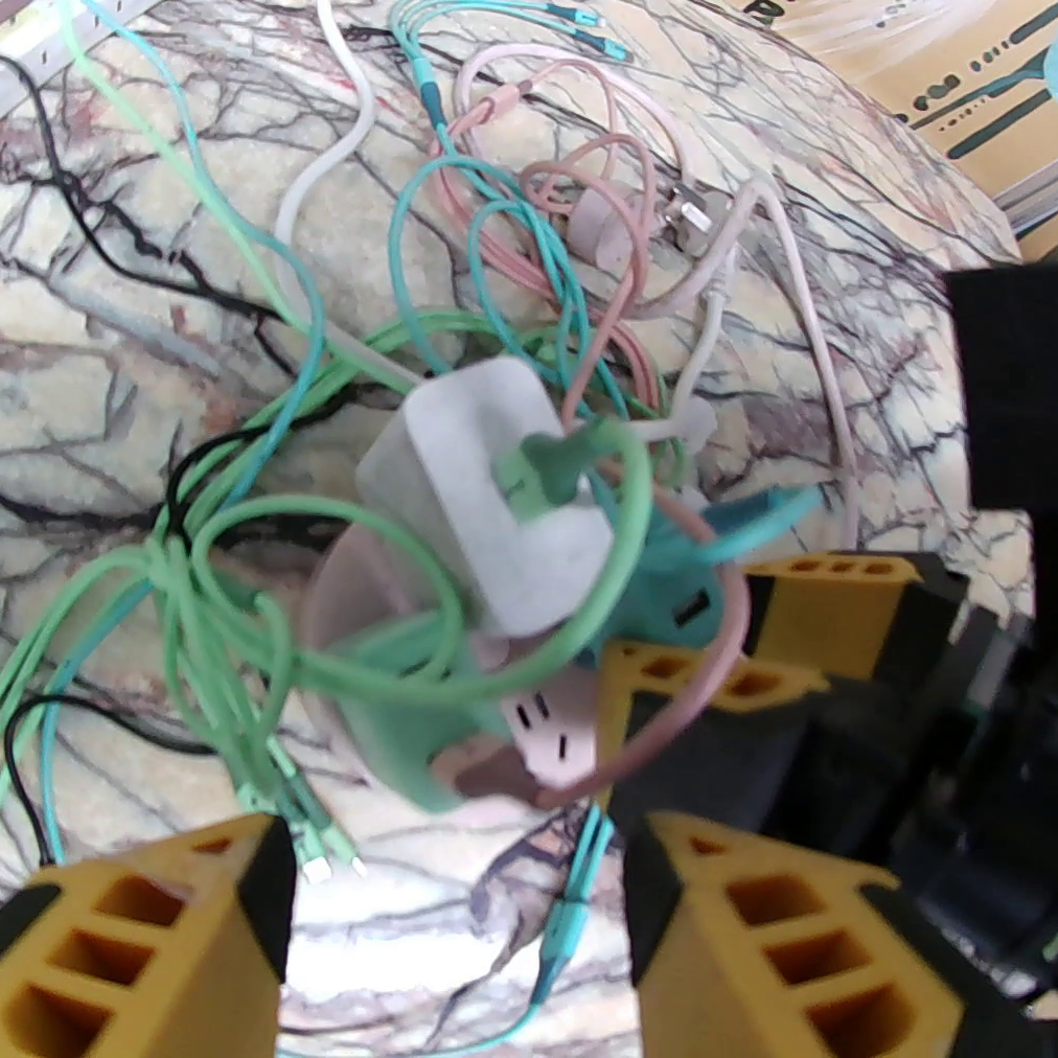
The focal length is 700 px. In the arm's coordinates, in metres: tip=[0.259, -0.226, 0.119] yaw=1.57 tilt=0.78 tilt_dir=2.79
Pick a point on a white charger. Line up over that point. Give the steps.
White charger: at (526, 576)
Where the gripper would land: (307, 746)
Offset right in the picture ≈ 0.029 m
Offset up in the picture ≈ 0.041 m
Picture right, in the arm's axes = (cos(yaw), sin(yaw)) = (cos(1.57), sin(1.57)) = (0.001, 1.000)
Picture up, in the arm's axes = (-sin(yaw), cos(yaw)) = (-1.000, 0.001)
Move = offset right · picture right + offset up · picture up = 0.029 · (0.001, 1.000) + 0.041 · (-1.000, 0.001) = (-0.041, 0.029) m
Target = tip + move = (0.259, -0.226) + (-0.041, 0.029) = (0.218, -0.197) m
Length of the move = √((-0.041)² + 0.029²) = 0.050 m
Lined up before the move (within 0.02 m)? 0.050 ≥ 0.02, so no
